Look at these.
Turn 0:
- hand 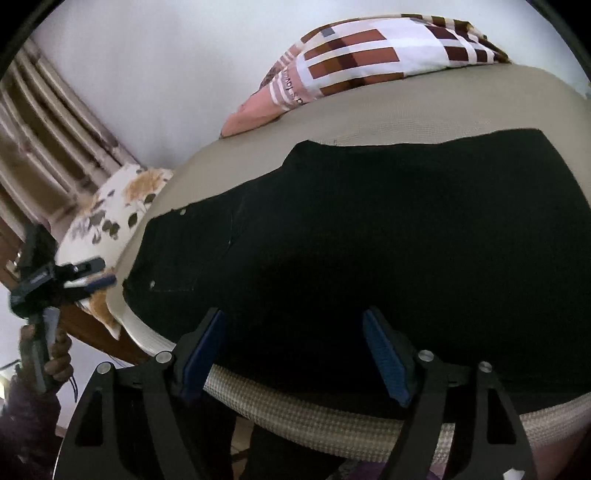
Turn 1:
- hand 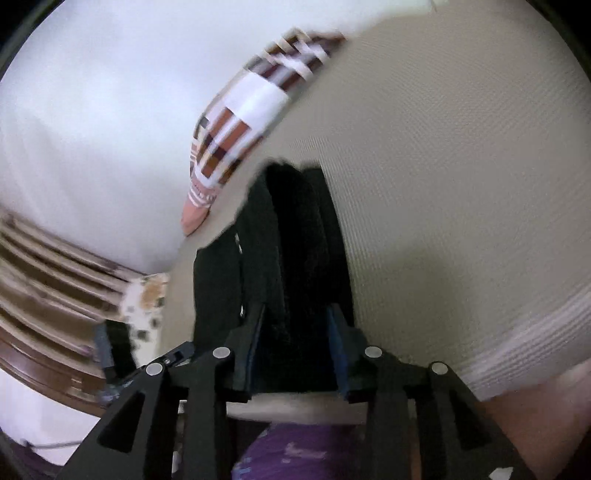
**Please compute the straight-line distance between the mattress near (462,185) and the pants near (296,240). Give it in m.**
0.115 m

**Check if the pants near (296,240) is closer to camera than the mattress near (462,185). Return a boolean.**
false

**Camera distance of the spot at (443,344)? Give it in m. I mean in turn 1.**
0.087 m

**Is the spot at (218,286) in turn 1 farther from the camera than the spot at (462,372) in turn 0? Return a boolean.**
true

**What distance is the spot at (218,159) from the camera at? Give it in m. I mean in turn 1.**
0.481 m

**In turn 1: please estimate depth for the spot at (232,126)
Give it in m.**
0.437 m

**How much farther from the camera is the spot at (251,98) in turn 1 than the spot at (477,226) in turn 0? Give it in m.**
0.302 m

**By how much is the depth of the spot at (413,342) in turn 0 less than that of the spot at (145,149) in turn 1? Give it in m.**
0.524 m

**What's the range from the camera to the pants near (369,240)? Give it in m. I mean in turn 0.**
0.139 m

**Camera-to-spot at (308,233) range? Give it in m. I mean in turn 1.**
0.161 m

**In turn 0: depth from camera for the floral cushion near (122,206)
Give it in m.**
0.610 m

